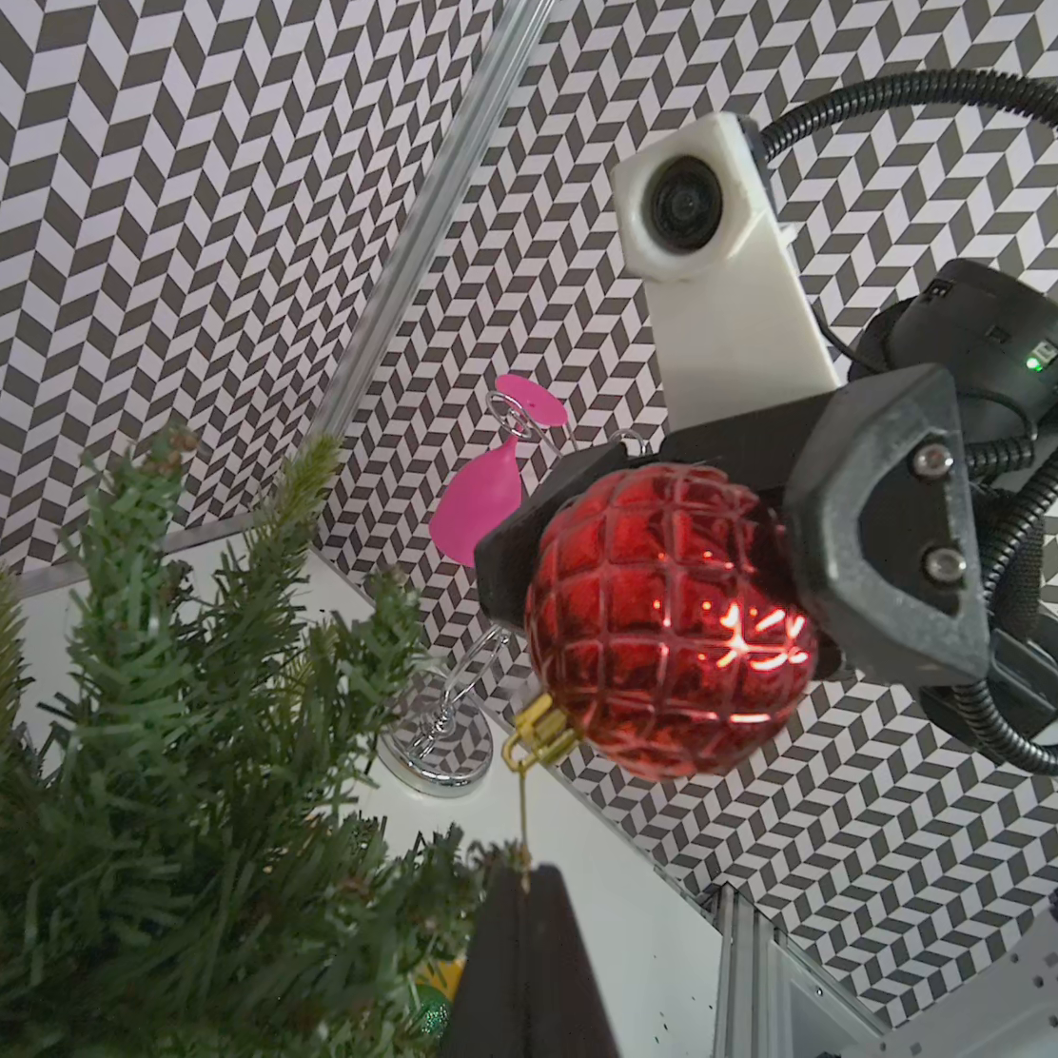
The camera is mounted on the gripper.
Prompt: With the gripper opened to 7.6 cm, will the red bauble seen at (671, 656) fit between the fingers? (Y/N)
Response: Y.

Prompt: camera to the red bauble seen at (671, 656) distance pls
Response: Approx. 4.3 in.

